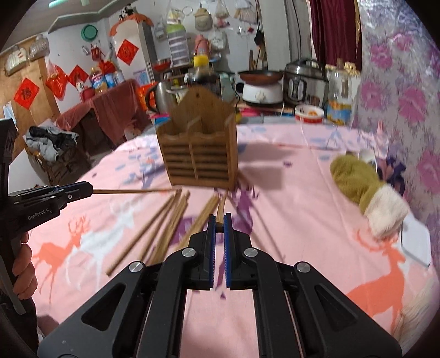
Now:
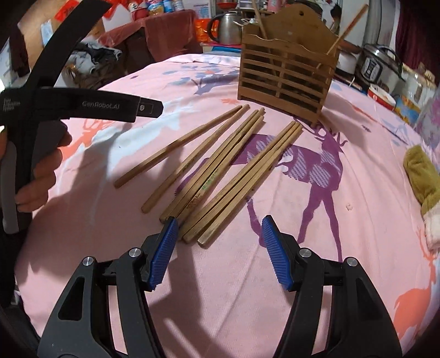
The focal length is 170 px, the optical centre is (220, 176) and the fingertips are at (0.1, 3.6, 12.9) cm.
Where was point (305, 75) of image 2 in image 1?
[210, 156]
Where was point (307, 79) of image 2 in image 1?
[213, 159]
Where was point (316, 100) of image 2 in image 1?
[225, 172]
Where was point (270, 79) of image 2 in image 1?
[187, 167]
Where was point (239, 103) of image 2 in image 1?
[172, 191]
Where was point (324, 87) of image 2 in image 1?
[228, 160]
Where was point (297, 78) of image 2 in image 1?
[206, 160]
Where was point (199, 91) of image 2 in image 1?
[144, 186]
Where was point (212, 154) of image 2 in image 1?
[157, 242]
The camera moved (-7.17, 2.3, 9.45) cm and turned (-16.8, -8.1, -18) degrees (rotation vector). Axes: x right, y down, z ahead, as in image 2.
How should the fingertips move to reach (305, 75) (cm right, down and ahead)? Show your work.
Match in image 1: (210, 156)
Lens distortion: too large to triangulate
Depth ~ 18.5 cm
Right of the camera ~ 11.9 cm
Down from the camera ~ -14.0 cm
Offset = (right, down, depth) - fingertips = (11.9, -14.0, 18.5) - (0.1, 3.6, 12.9) = (11.8, -17.6, 5.6) cm
Between the fingers? no
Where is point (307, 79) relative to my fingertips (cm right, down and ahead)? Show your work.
Match in image 1: (213, 159)
Lens distortion: too large to triangulate
Depth ~ 18.7 cm
Right of the camera ~ 12.2 cm
Down from the camera ~ -13.5 cm
Offset = (right, down, depth) - fingertips = (12.2, -13.5, 18.7) - (0.1, 3.6, 12.9) = (12.1, -17.1, 5.8) cm
Between the fingers? no
